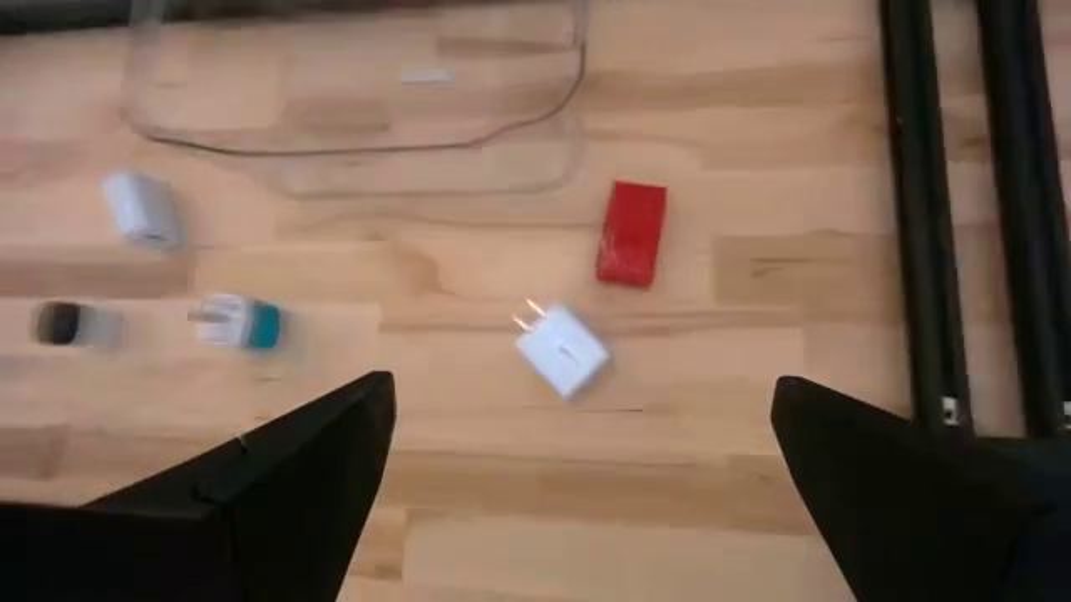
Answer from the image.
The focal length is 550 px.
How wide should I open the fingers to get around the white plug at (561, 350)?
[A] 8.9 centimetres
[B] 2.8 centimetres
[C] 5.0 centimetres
C
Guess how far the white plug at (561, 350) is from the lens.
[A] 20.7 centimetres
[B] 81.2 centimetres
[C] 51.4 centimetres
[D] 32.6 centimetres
D
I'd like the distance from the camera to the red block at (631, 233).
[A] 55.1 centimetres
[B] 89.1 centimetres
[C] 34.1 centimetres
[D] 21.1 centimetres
C
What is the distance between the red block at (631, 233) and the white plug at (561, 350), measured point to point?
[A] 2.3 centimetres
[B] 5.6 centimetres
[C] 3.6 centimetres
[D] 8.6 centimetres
D
